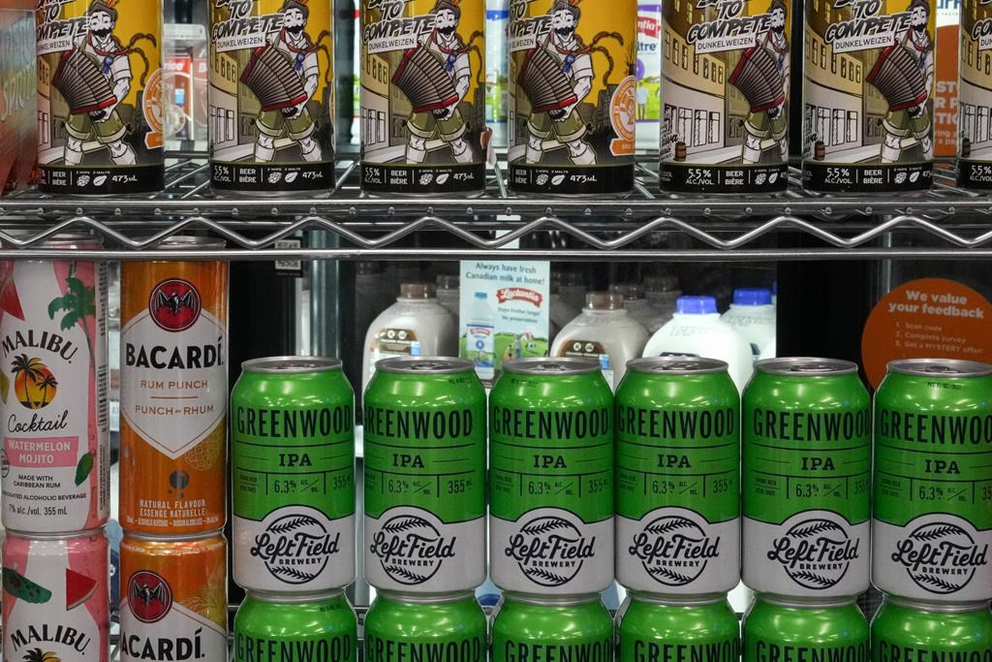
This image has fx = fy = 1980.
the bacardi can at pixel 173,394 breadth - 5.7 cm
width of the green beer can at pixel 550,477 - 6.3 cm
object length the green beer can at pixel 550,477 - 12.1 cm
spatial distance the can top lid at pixel 806,366 to the green beer can at pixel 550,477 - 14.9 cm
real length of the bacardi can at pixel 173,394 - 15.7 cm
